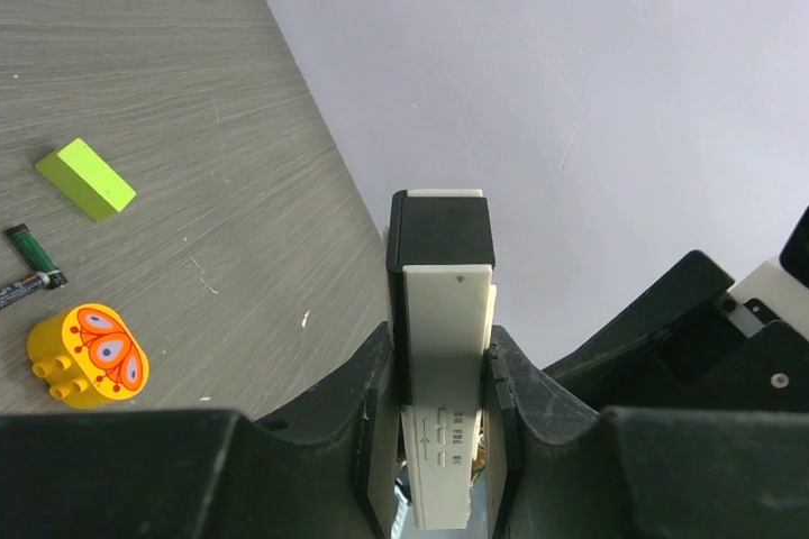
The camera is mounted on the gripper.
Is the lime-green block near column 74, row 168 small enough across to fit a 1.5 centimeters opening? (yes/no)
No
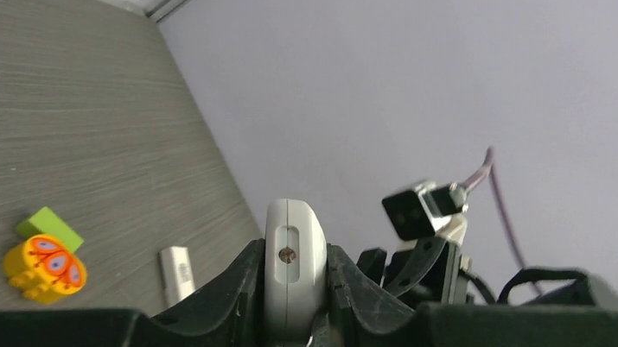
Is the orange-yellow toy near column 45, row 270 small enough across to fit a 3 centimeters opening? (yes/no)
No
